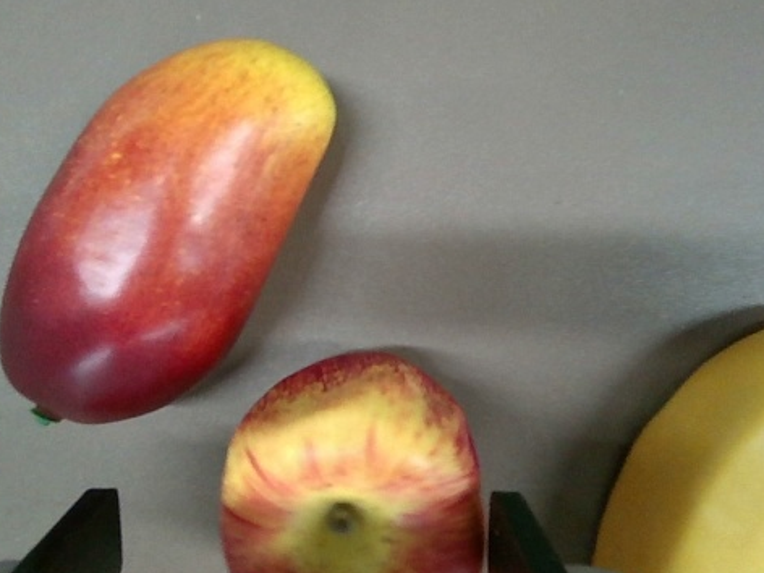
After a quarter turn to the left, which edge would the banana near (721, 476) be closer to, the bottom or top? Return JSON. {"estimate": "top"}
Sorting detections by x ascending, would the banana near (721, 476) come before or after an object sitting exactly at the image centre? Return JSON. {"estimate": "after"}
